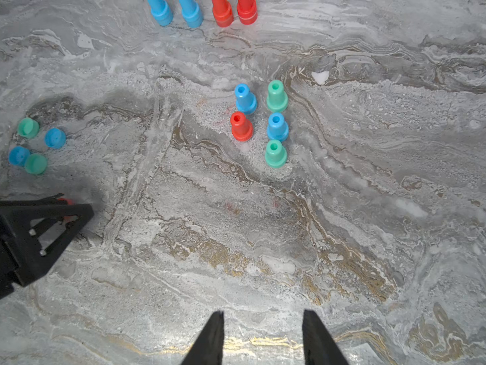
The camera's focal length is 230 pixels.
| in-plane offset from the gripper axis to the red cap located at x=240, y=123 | 3.0 centimetres left, then 4.4 centimetres up. |
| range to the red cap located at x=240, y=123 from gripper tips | 20.0 centimetres. |
